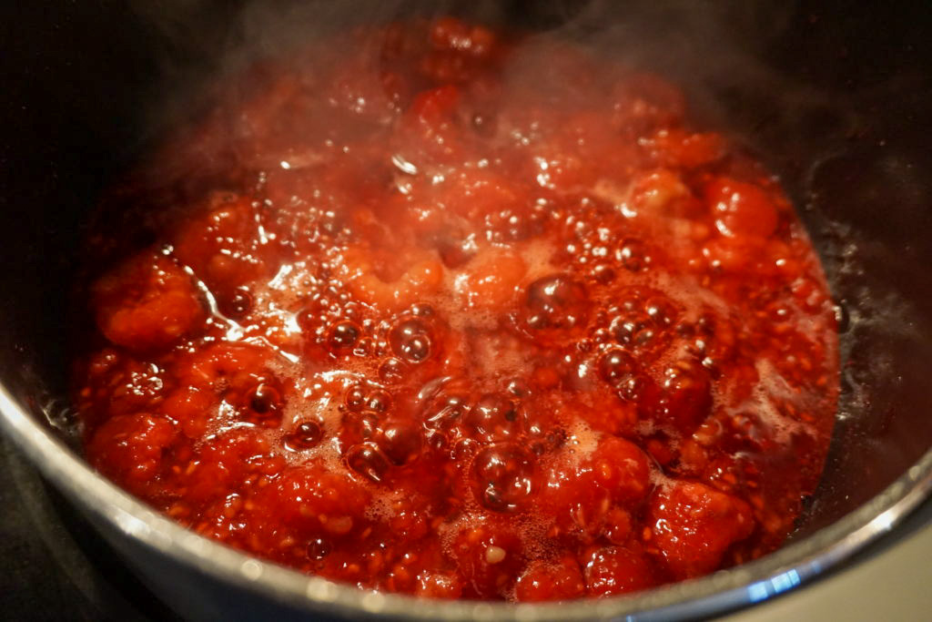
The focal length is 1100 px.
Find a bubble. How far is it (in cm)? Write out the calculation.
Location: (503, 476)
Opposite edges: (499, 511), (507, 443)
Span in pixels = √((507 - 499)² + (511 - 443)²) = 68 px
True span ≈ 1.4 cm
Depth = focal length × true span / span in pixels = 1100 × 1.4 / 68 = 22.6 cm
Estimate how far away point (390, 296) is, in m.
0.248
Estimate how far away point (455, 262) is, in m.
0.258
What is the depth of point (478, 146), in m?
0.282
